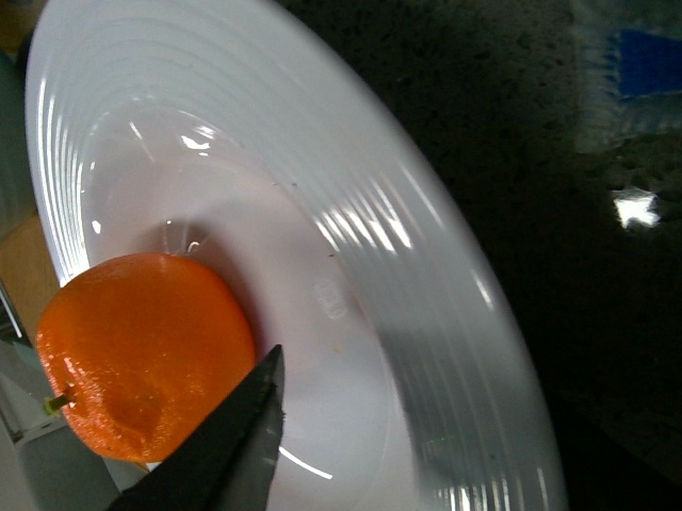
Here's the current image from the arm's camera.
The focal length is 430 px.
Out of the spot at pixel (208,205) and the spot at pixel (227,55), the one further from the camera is the spot at pixel (208,205).
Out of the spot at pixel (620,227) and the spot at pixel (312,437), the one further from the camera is the spot at pixel (312,437).
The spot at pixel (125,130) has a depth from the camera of 130 mm.
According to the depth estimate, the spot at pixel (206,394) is 129 mm from the camera.
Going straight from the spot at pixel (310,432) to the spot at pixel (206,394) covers 39 mm.
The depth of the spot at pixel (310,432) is 145 mm.
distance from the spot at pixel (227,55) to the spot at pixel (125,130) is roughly 71 mm
